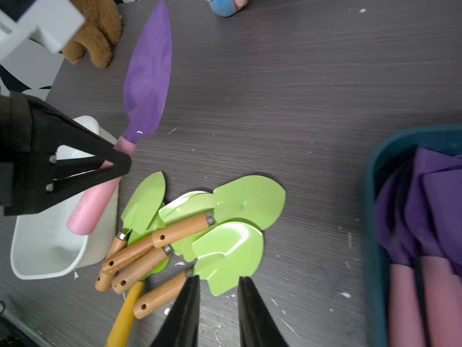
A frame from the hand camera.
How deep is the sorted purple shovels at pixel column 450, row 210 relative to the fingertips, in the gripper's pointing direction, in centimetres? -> The sorted purple shovels at pixel column 450, row 210: 8.9 centimetres.
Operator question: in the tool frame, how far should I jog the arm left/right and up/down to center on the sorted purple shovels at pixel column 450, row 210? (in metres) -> Aligning the claw with the sorted purple shovels at pixel column 450, row 210 in the end effector's frame takes 0.214 metres to the right and 0.021 metres down.
